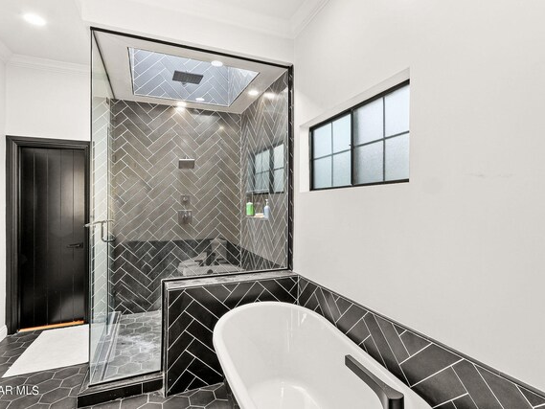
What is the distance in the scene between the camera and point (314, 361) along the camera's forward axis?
6.27 ft

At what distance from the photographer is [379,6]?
1.63 metres

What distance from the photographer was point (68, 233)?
135 inches

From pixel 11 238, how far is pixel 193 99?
239 centimetres

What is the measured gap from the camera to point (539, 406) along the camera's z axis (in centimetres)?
91

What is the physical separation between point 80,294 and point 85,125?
1939 mm

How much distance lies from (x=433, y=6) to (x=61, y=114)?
144 inches

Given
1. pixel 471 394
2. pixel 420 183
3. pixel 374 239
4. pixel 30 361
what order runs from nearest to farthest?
pixel 471 394 → pixel 420 183 → pixel 374 239 → pixel 30 361

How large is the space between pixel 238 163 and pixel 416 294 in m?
2.43

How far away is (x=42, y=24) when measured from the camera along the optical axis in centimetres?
265

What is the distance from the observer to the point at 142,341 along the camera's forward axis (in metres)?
2.65

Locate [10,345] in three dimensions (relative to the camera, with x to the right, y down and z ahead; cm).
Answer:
(-257, 138, 295)

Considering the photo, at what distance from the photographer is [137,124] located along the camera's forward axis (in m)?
3.17

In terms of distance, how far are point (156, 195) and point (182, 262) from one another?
774 millimetres

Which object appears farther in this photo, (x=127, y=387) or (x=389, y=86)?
(x=127, y=387)

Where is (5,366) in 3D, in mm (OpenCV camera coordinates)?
(-2286, 1386, 2577)

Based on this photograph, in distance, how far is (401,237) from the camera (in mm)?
1472

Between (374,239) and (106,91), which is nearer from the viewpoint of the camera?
(374,239)

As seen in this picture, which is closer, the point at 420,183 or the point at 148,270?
the point at 420,183

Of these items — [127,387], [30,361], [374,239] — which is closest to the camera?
[374,239]

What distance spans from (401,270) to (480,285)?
39cm

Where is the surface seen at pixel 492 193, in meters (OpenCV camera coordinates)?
(0.81, -0.04, 1.06)

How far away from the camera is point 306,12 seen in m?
2.35
